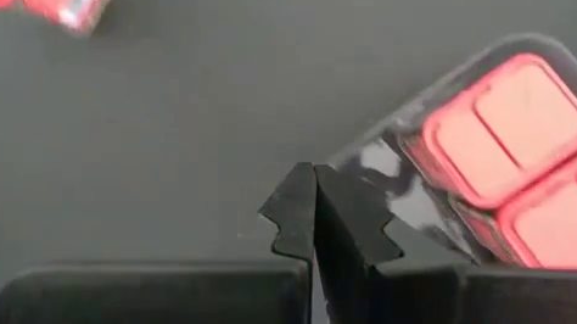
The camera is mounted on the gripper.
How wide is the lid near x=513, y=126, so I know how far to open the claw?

About 2.6 inches

